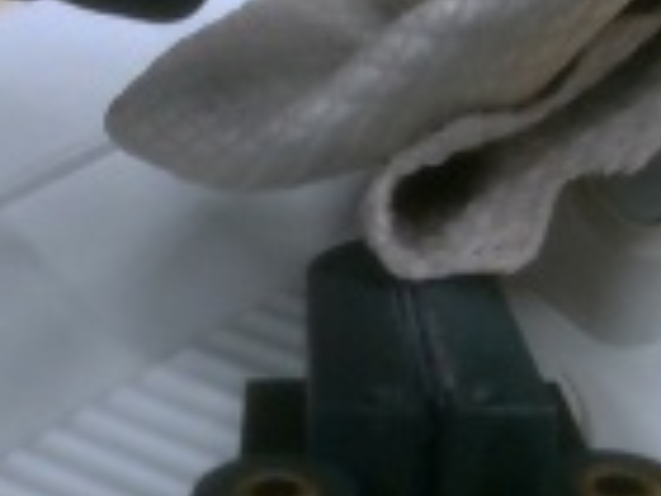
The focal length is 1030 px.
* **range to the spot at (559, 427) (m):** 0.081
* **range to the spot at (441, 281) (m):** 0.094
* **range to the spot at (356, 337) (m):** 0.086
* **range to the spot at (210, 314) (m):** 0.128
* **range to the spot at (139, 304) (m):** 0.129
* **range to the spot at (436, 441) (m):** 0.077
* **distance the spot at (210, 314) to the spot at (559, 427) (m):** 0.058
